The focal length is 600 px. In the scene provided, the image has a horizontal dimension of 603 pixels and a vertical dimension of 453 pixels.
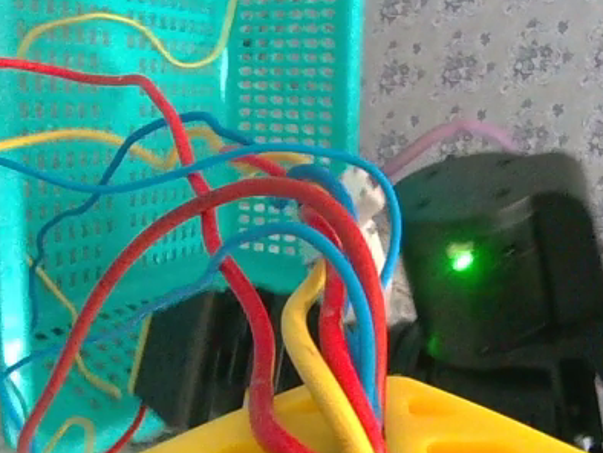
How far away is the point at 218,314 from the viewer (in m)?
0.267

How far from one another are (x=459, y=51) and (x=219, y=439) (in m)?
0.667

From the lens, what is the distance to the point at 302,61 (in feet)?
1.423

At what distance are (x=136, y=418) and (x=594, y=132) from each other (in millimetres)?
511

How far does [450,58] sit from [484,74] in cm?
4.6

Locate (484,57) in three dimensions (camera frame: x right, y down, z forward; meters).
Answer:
(0.207, -0.191, 0.654)

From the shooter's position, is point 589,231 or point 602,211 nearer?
point 589,231

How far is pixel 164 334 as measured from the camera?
278 millimetres

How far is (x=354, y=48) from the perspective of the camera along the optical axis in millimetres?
408

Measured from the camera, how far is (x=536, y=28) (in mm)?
612

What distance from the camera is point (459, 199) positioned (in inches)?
7.80

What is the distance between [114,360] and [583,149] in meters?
0.497

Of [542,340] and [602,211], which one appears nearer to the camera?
[542,340]

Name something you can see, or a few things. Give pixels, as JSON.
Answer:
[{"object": "cables", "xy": [259, 369]}]

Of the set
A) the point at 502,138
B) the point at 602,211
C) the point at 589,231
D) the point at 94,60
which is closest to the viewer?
the point at 589,231

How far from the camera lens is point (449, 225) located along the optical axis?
0.615 feet

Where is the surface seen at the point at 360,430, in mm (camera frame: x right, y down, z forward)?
(7, 23, 68)

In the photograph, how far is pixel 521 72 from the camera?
632mm
